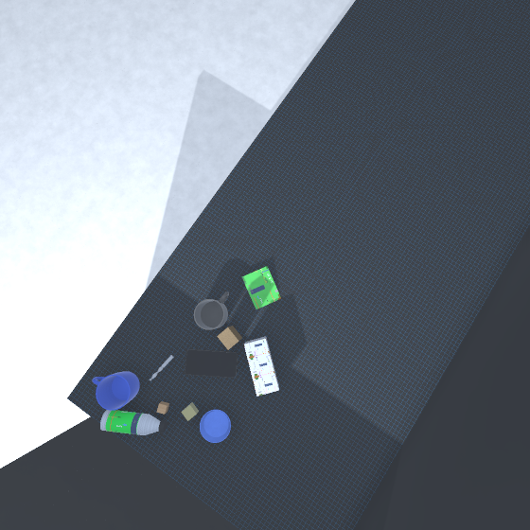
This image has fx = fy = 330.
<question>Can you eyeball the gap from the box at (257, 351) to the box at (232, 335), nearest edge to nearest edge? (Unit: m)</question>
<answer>about 0.015 metres</answer>
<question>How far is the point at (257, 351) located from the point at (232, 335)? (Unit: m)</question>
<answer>about 0.084 metres</answer>
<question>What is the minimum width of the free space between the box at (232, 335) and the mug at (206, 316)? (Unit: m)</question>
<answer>about 0.019 metres</answer>
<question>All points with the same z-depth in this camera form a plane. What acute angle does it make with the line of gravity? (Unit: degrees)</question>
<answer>about 81°</answer>
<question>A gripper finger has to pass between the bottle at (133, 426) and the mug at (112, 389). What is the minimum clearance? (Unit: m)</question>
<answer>about 0.017 metres</answer>
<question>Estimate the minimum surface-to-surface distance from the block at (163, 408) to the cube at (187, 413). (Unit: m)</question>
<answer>about 0.044 metres</answer>
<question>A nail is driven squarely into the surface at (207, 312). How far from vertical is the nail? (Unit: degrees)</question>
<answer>about 1°</answer>
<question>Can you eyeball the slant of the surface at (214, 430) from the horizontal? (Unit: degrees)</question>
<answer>about 0°</answer>
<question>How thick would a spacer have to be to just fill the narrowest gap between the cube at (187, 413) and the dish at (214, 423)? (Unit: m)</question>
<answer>about 0.018 metres</answer>
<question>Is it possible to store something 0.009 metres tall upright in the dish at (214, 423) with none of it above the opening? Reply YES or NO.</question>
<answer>YES</answer>
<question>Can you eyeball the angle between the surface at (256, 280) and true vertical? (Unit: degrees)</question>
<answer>about 78°</answer>
